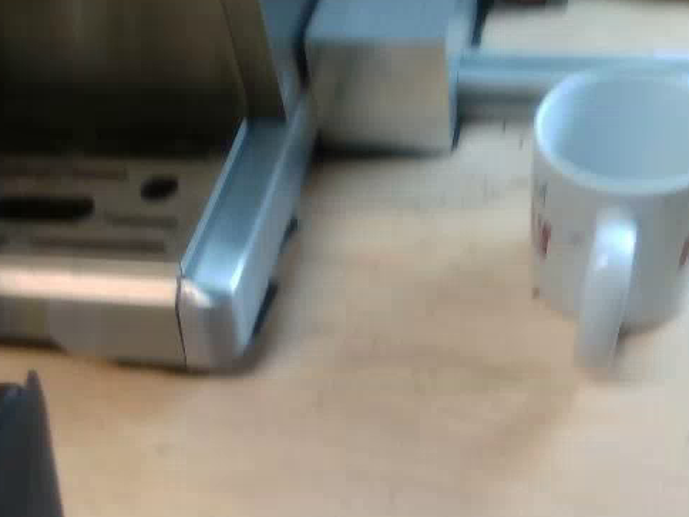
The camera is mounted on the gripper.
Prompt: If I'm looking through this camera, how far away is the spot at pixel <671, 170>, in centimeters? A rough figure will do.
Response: The distance from the camera to the spot at pixel <671, 170> is 41 centimeters.

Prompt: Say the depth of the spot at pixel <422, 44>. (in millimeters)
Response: The distance between the lens and the spot at pixel <422, 44> is 454 millimeters.

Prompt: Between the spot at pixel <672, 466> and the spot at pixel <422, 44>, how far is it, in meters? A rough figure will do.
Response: The spot at pixel <672, 466> lies at a distance from the spot at pixel <422, 44> of about 0.24 meters.

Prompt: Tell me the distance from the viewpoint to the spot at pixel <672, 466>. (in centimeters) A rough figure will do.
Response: The z-distance from the camera to the spot at pixel <672, 466> is 35 centimeters.

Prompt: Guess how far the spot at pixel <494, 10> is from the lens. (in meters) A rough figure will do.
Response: The camera is separated from the spot at pixel <494, 10> by 0.60 meters.

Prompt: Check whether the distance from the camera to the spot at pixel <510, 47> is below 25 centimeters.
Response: no

